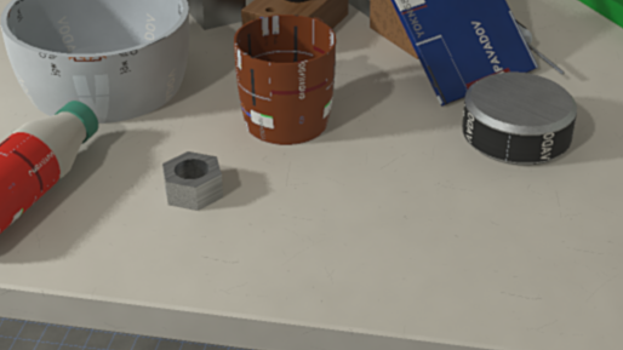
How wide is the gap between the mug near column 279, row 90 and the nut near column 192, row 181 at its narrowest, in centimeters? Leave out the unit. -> 5.3
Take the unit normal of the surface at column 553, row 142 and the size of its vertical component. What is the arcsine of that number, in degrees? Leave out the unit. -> 0
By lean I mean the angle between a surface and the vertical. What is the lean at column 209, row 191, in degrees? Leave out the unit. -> 0
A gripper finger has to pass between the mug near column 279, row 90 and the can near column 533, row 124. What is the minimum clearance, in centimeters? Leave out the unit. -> 10.0
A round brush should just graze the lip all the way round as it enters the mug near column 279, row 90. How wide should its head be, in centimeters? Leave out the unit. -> 7.3
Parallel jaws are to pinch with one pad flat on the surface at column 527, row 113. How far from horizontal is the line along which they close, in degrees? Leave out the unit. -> 90
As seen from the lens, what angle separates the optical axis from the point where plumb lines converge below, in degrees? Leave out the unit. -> 53
